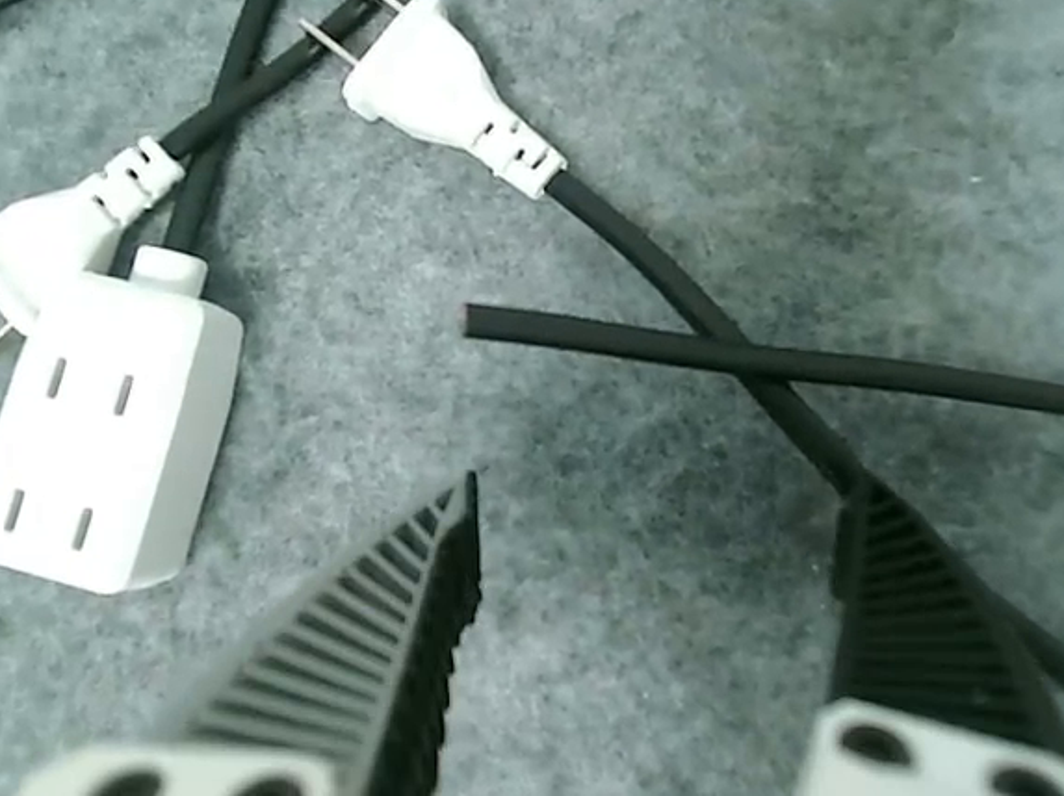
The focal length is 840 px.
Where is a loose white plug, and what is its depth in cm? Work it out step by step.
Pixel: (441, 82)
Edge pixels: (392, 124), (478, 56)
Size in the image = √((478 − 392)² + (124 − 56)²) = 110 px
Physical size ≈ 1.9 cm
Distance from the camera = focal length × physical size / size in the image = 840 × 1.9 / 110 = 14.5 cm
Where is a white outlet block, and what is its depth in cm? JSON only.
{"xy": [95, 444], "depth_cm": 13.4}
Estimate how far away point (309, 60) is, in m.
0.154
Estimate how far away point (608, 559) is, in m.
0.145
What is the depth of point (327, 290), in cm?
15.3
